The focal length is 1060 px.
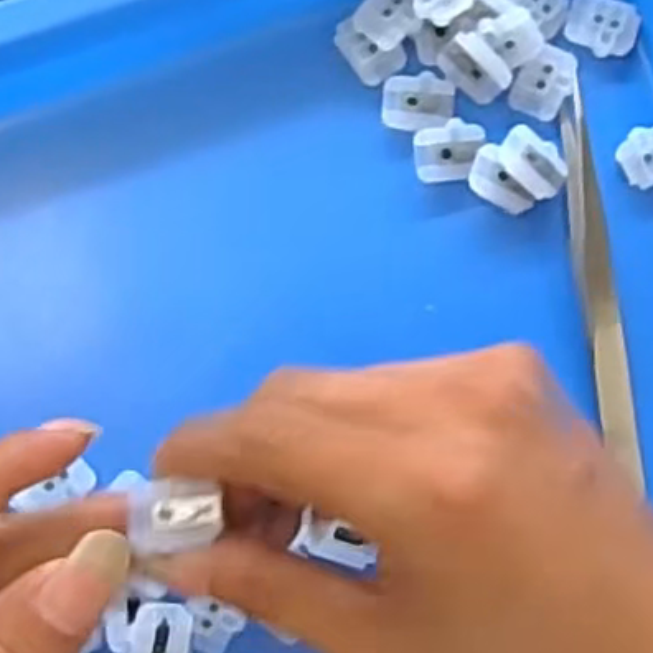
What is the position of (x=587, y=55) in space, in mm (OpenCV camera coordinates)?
(81, -84, 330)

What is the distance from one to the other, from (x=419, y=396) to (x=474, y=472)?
23 mm

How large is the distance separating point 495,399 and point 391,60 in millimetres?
149

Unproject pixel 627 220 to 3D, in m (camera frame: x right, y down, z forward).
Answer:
(0.092, -0.032, 0.325)

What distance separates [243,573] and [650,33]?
0.209 m

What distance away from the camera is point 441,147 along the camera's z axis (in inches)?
12.63

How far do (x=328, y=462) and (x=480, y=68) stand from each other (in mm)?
159

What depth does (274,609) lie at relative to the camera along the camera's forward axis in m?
0.233

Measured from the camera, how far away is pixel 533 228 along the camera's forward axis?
32.3cm

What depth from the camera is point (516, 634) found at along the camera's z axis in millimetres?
212

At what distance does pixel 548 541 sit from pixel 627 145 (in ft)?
0.524

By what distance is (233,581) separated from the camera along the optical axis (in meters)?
0.234

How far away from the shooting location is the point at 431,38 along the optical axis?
0.327 metres

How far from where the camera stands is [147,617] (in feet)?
0.955

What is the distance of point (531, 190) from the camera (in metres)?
0.316

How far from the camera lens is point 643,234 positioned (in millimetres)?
324

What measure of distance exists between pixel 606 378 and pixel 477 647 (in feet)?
0.394

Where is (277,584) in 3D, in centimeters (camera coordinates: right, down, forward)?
(-1.1, 5.8, 23.4)
